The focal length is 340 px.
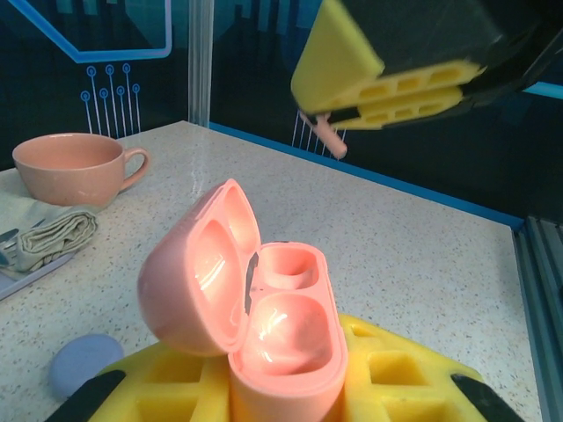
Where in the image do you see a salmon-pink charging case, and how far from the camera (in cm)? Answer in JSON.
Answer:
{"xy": [264, 325], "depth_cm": 6.9}

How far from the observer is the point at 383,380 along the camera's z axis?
0.068 meters

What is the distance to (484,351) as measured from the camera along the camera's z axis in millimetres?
329

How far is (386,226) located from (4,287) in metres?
0.461

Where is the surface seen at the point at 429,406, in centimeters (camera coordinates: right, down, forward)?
(2.4, 3.1, 5.4)

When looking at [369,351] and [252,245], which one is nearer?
[369,351]

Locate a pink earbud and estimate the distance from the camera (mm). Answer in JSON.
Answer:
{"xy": [324, 134], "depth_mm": 141}

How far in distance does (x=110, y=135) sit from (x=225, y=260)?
681 millimetres

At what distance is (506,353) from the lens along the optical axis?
1.085 ft

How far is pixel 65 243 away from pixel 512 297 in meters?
0.506

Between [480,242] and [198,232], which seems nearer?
[198,232]

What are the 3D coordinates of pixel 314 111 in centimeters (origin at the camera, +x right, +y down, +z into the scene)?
(1.3, -3.9, 13.5)

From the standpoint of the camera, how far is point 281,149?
0.770 metres

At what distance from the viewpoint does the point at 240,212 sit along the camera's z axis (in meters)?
0.097

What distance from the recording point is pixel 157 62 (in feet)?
2.292

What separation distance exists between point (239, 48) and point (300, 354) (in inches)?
30.73

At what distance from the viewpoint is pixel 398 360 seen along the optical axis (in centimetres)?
6.7

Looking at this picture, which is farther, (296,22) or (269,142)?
(269,142)

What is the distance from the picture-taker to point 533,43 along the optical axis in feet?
0.369
